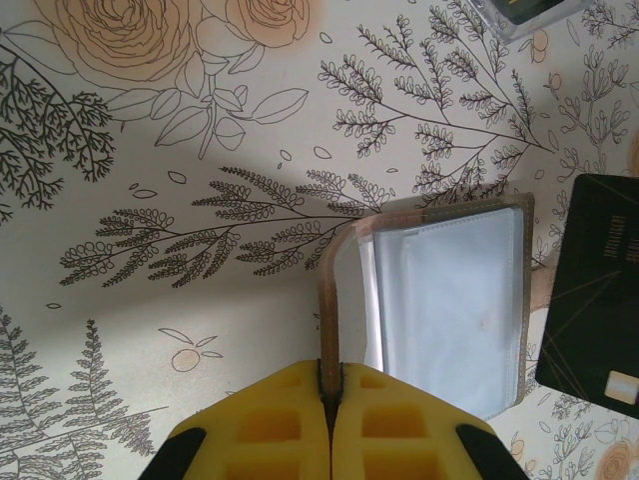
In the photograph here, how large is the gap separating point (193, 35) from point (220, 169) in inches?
1.51

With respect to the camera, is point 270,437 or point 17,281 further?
point 17,281

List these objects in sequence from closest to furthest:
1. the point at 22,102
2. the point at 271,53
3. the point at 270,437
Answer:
the point at 270,437, the point at 22,102, the point at 271,53

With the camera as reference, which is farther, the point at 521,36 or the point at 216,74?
the point at 521,36

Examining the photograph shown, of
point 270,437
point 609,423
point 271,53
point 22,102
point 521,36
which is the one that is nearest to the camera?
point 270,437

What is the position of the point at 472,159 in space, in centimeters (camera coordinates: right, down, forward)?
(6.3, -3.4, 16.2)

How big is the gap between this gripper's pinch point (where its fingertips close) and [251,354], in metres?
0.05

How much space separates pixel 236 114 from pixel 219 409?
3.37 inches

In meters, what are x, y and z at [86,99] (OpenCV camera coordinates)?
(-0.063, -0.038, 0.102)

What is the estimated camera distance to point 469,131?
0.520 feet

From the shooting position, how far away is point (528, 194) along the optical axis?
17.9cm

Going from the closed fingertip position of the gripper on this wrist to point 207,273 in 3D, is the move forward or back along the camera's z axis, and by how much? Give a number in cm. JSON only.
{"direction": "forward", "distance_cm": 3.0}

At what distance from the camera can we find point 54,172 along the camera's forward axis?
102 mm

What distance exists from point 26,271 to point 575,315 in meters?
0.18

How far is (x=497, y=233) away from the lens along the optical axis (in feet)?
0.54

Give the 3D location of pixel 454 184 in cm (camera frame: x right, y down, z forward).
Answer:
(5.4, -2.3, 16.0)

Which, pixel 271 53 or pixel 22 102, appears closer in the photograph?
pixel 22 102

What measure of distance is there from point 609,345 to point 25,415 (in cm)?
18.9

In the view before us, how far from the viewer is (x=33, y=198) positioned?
0.332 feet

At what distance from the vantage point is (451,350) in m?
0.16

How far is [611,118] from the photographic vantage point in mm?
196

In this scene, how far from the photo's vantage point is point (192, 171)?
0.12 meters

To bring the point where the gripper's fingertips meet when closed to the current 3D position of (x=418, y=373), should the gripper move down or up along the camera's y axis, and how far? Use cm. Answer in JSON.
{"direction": "down", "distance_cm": 1.9}

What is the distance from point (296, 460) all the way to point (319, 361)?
0.115 feet

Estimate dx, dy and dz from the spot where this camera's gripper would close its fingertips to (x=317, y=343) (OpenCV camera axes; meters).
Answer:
(-0.004, 0.003, 0.050)

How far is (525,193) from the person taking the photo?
0.18m

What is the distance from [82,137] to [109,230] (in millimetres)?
26
